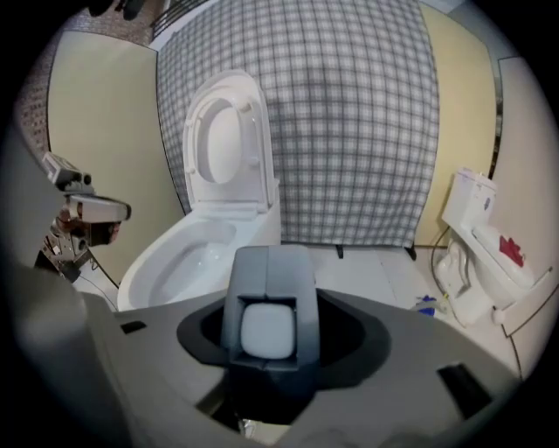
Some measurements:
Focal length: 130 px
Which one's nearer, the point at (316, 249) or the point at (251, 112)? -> The point at (251, 112)
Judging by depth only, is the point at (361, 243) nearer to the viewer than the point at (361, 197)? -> No
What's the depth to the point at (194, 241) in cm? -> 49.3 cm
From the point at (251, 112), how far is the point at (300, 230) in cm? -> 68.9 cm
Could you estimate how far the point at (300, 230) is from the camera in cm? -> 85.8 cm
